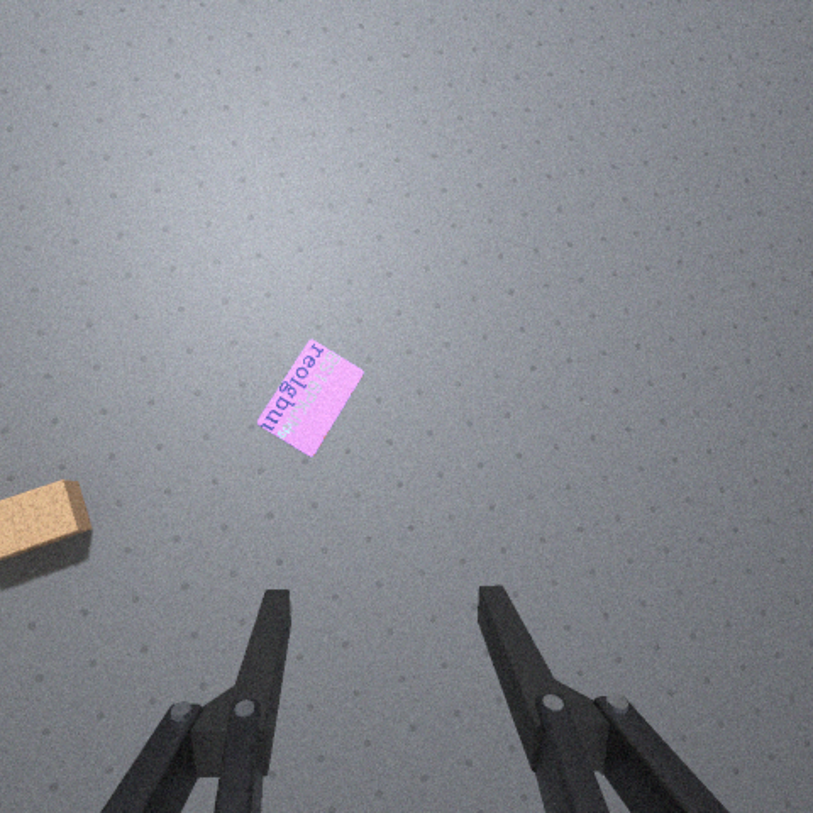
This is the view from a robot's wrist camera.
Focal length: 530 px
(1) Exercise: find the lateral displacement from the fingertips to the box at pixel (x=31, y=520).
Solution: 0.23m to the left
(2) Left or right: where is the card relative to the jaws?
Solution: left
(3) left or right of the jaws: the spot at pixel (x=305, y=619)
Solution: left
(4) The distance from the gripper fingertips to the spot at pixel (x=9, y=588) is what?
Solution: around 0.34m
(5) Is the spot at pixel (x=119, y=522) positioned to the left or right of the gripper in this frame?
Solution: left
